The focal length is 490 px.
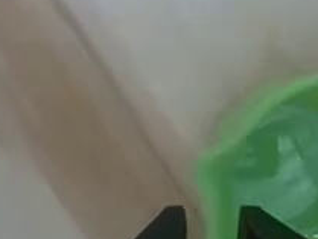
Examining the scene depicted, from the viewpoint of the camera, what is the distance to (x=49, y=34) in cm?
15.3

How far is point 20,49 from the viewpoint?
0.502ft

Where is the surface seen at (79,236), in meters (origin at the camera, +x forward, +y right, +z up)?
(0.163, -0.026, -0.039)

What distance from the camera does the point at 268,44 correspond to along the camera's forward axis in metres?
0.160

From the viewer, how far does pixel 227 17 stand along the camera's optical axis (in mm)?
157

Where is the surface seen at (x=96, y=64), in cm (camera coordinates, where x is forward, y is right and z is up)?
(15.6, -1.9, 1.7)

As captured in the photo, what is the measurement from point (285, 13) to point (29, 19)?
0.080 metres

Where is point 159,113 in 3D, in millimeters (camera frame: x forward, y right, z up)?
(160, 0, 2)

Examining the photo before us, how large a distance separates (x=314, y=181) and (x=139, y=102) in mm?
61

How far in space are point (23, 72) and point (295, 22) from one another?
0.288 feet

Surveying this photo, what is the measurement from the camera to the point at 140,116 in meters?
0.159

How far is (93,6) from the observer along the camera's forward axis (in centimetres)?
15.3

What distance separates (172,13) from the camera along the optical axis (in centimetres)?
15.6

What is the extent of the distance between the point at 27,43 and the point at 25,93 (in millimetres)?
15

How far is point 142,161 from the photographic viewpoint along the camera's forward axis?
0.162 metres

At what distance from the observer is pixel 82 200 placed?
6.36 inches

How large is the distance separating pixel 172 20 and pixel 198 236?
0.072 meters
